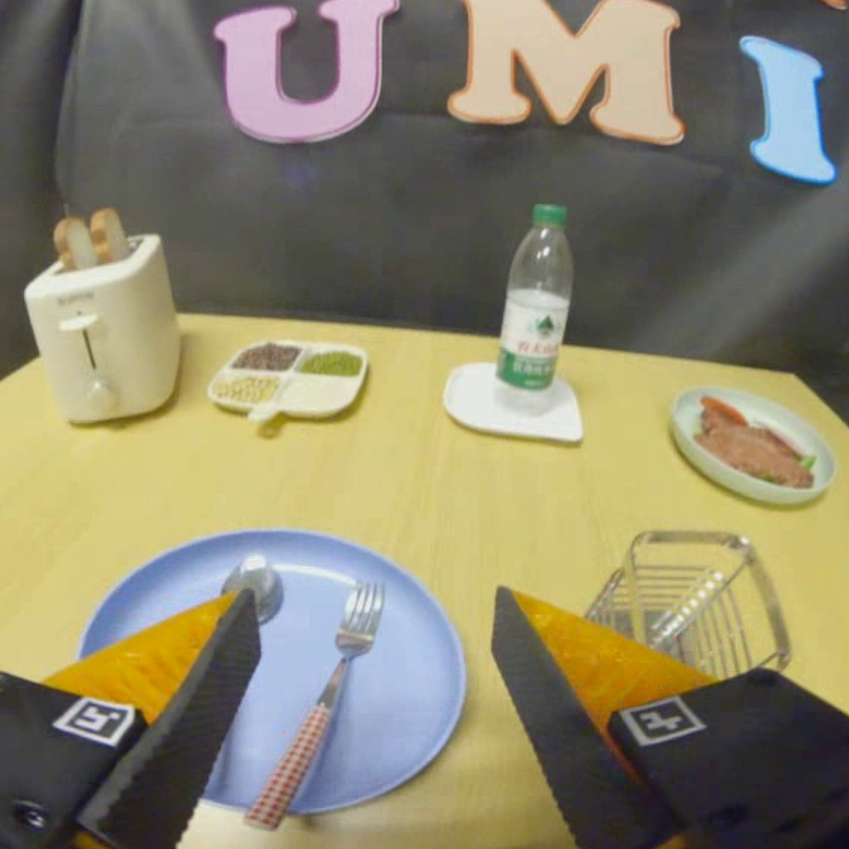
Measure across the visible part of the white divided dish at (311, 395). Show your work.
Real size ≈ 16.7 cm
Edges: (212, 379), (364, 379)
Size in the image = 364 - 212 = 152 px
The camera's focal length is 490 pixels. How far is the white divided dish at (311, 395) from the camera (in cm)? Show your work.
Distance from the camera = focal length * real size / size in the image = 490 * 16.7 / 152 = 53.8 cm
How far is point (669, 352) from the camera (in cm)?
66.7
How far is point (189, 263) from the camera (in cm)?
74.4
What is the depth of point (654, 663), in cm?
8.9
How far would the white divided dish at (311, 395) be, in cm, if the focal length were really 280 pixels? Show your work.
Distance from the camera = focal length * real size / size in the image = 280 * 16.7 / 152 = 30.8 cm
